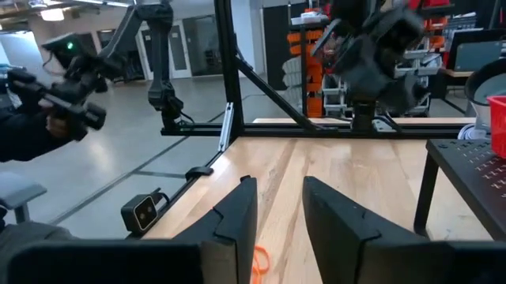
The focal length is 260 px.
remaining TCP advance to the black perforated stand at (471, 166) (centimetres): 13.1
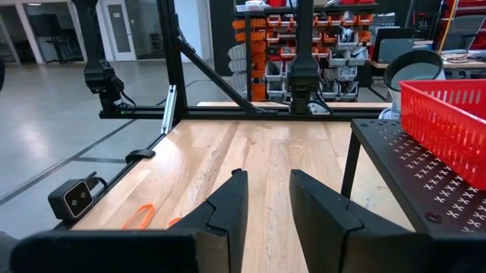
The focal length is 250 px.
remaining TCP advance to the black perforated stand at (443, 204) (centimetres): 5.6
